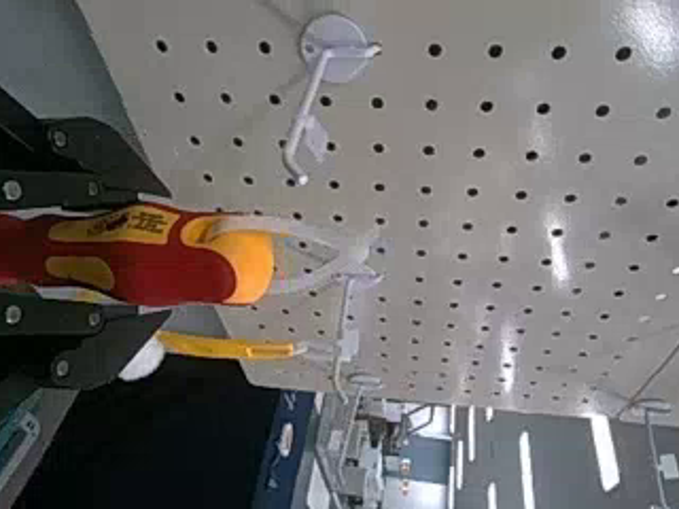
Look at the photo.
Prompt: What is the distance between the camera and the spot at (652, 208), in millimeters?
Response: about 266 mm

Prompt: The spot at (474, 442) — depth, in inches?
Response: about 117.3 in

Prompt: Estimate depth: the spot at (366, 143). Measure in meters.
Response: about 0.269 m

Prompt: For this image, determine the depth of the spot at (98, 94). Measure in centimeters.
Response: about 32.5 cm

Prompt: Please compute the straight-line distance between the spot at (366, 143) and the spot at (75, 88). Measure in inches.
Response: about 8.3 in

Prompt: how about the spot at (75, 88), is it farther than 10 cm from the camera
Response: yes

